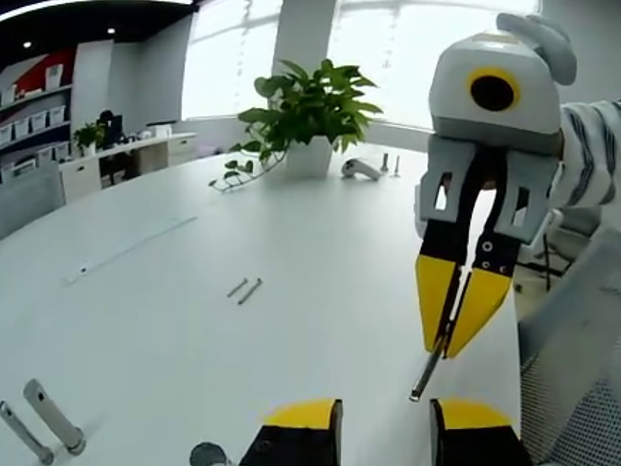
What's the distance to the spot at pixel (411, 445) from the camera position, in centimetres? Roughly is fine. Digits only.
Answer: 16
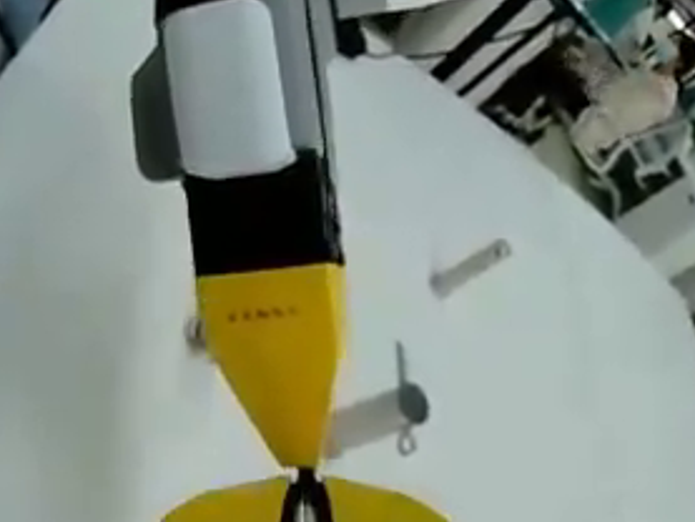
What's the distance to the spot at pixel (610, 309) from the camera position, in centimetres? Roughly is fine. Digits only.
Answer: 62
